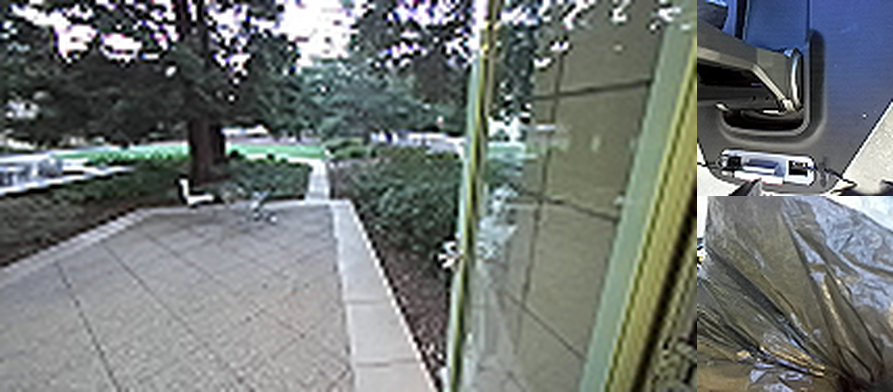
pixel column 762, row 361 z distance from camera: 15.0 cm
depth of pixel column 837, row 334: 13.4 cm
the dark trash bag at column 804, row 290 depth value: 14.2 cm
